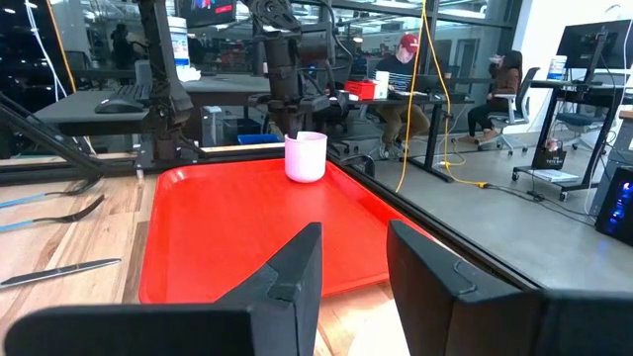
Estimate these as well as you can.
Camera distance of the tray at (247, 218)? (Unit: feet) -> 1.7 feet
The table at (71, 235) vs the spot at pixel (535, 24): is the first one nearer the camera? (yes/no) -> yes
Roughly how much farther back than the spot at pixel (353, 225) is the spot at pixel (577, 277)? (Unit: feet) -> 5.3 feet
Is the spot at pixel (608, 282) at a shallower depth than the spot at pixel (615, 199)? (yes/no) -> yes
how much further is the spot at pixel (387, 45) than the spot at pixel (602, 46) from the cam
(Unit: feet) -> 3.2 feet
What's the spatial distance between the table at (71, 235) and the tray at (247, 218)? (Unit: feet) -> 0.8 feet
